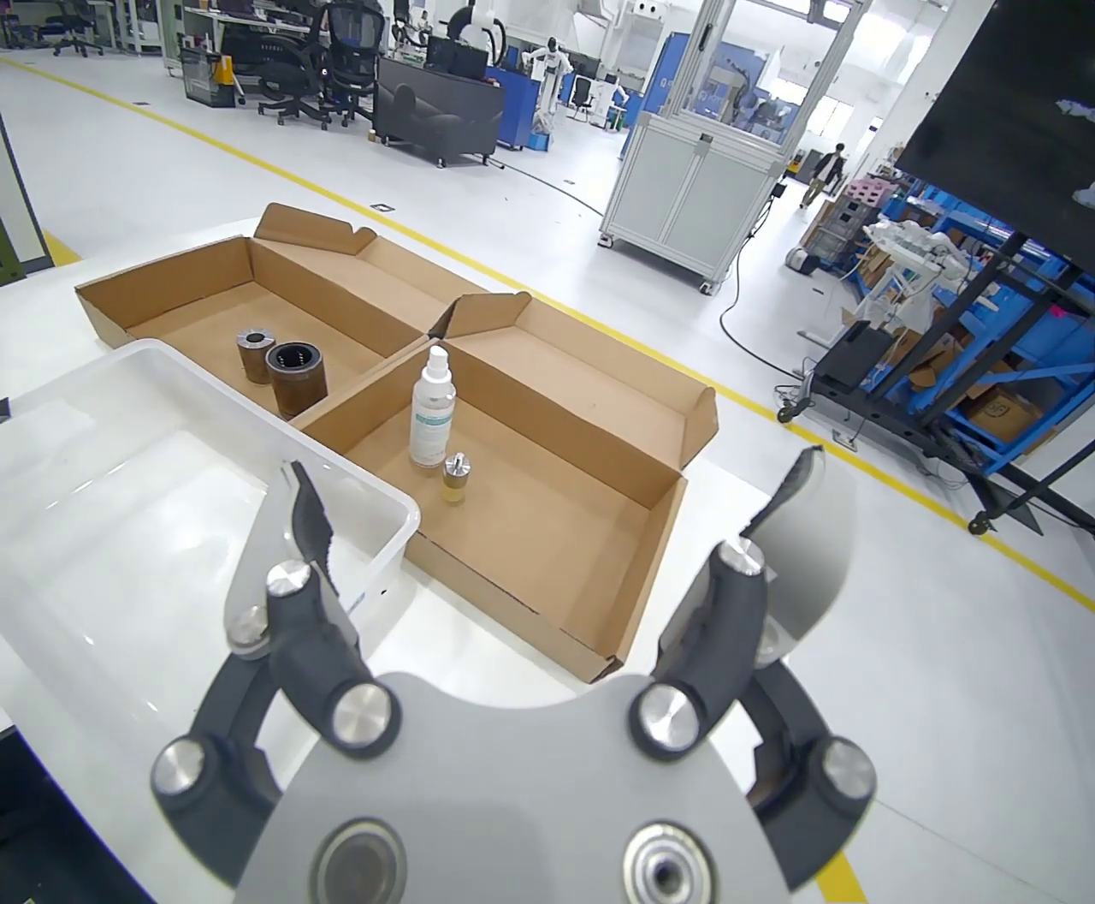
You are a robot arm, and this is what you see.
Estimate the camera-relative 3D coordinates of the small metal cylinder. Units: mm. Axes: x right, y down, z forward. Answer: (-301, -88, 428)
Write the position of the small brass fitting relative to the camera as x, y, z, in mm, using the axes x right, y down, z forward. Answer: (-78, 45, 395)
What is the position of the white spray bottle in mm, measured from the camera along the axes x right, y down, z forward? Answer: (-97, -23, 378)
